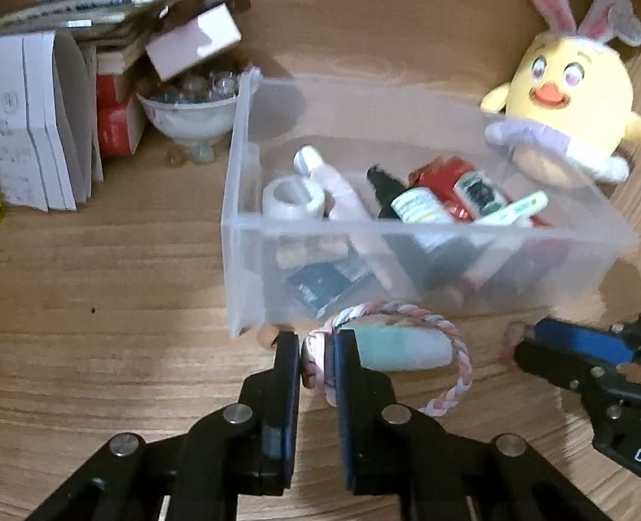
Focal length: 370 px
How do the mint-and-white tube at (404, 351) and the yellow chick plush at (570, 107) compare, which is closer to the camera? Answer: The mint-and-white tube.
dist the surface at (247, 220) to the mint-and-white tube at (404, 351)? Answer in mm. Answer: 99 mm.
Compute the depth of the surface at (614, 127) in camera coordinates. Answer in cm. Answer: 26.7 cm.
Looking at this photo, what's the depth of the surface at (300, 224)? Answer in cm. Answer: 13.7 cm.
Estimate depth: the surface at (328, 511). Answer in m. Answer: 0.130 m.
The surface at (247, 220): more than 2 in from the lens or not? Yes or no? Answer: Yes.
